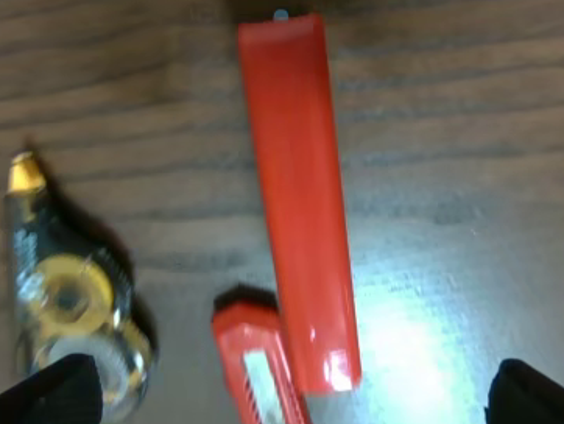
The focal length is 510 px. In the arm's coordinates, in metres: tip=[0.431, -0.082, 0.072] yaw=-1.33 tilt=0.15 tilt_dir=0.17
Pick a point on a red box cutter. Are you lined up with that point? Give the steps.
Red box cutter: pixel (290, 353)
Going straight down, the gripper lands at: (287, 286)
Offset right in the image ≈ 0.001 m
Offset up in the image ≈ -0.021 m
Image right, in the arm's axes = (cos(yaw), sin(yaw)) = (cos(-1.33), sin(-1.33)) = (0.238, -0.971)
Image up, in the arm's axes = (-sin(yaw), cos(yaw)) = (0.971, 0.238)
Move = offset right × image right + offset up × image up = 0.001 × (0.238, -0.971) + (-0.021) × (0.971, 0.238) = (-0.020, -0.006) m
New position = tip + move = (0.431, -0.082) + (-0.020, -0.006) = (0.411, -0.088) m
Distance to move = √((-0.020)² + (-0.006)²) = 0.021 m
Lined up (within 0.02 m)? 0.021 ≥ 0.02, so no
